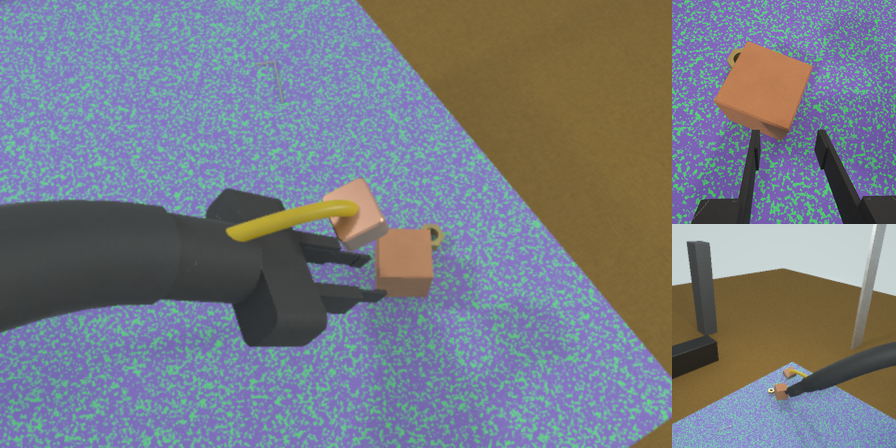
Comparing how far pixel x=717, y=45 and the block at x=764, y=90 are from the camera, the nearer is the block at x=764, y=90.
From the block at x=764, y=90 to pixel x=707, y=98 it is 80 mm.
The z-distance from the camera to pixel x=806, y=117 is 162 mm.
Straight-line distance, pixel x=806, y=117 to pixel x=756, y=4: 160 mm.
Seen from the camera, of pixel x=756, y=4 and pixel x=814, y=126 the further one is pixel x=756, y=4.
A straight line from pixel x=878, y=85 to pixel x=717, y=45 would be 190 mm long.
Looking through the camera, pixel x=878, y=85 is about 184 mm away.
